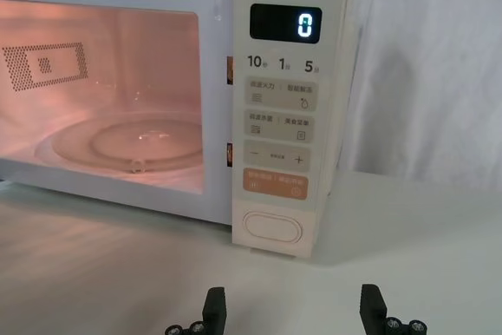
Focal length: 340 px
Prompt: How far off is the button from whoever took this picture?
a. 0.327 m b. 0.593 m c. 1.074 m d. 0.181 m
Response: a

Prompt: What is the length of the button at its widest or tallest, whichever is longer?
a. 0.058 m b. 0.038 m c. 0.087 m
Response: a

